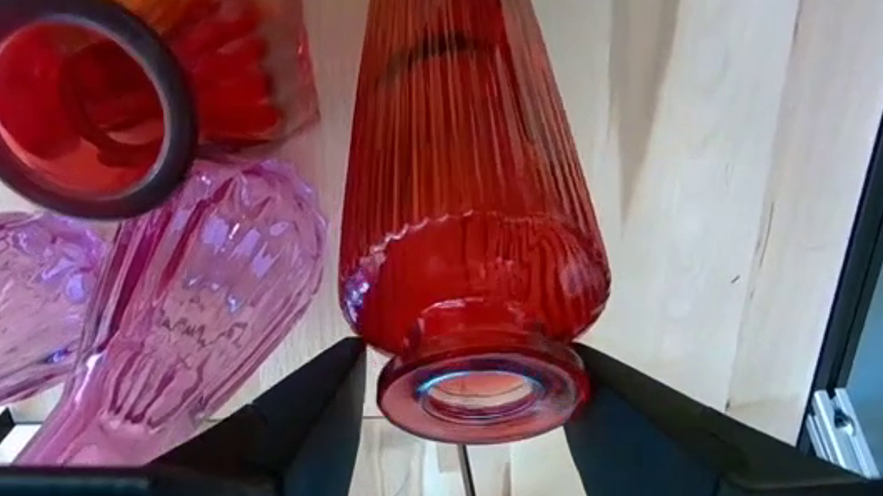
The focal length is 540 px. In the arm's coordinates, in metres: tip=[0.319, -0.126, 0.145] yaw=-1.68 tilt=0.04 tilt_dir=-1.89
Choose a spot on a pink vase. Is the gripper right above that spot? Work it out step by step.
Pink vase: at (225, 273)
Where the gripper would land: (469, 361)
Error right in the image ≈ -0.067 m
Error up in the image ≈ -0.002 m
Image right, in the arm's axes = (cos(yaw), sin(yaw)) = (cos(-1.68), sin(-1.68)) = (-0.109, -0.994)
Image up, in the arm's axes = (-sin(yaw), cos(yaw)) = (0.994, -0.109)
Move = error right × image right + error up × image up = -0.067 × (-0.109, -0.994) + (-0.002) × (0.994, -0.109) = (0.005, 0.067) m
Target = tip + move = (0.319, -0.126) + (0.005, 0.067) = (0.324, -0.059) m
Distance to move = √(0.005² + 0.067²) = 0.067 m
Lined up (within 0.02 m)? 0.067 ≥ 0.02, so no
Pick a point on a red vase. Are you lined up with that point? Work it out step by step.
Red vase: at (473, 268)
Where the gripper would land: (469, 361)
Error right in the image ≈ -0.002 m
Error up in the image ≈ 0.027 m
Image right, in the arm's axes = (cos(yaw), sin(yaw)) = (cos(-1.68), sin(-1.68)) = (-0.109, -0.994)
Image up, in the arm's axes = (-sin(yaw), cos(yaw)) = (0.994, -0.109)
Move = error right × image right + error up × image up = -0.002 × (-0.109, -0.994) + 0.027 × (0.994, -0.109) = (0.027, -0.001) m
Target = tip + move = (0.319, -0.126) + (0.027, -0.001) = (0.346, -0.127) m
Distance to move = √(0.027² + (-0.001)²) = 0.027 m
Lined up (within 0.02 m)? 0.027 ≥ 0.02, so no
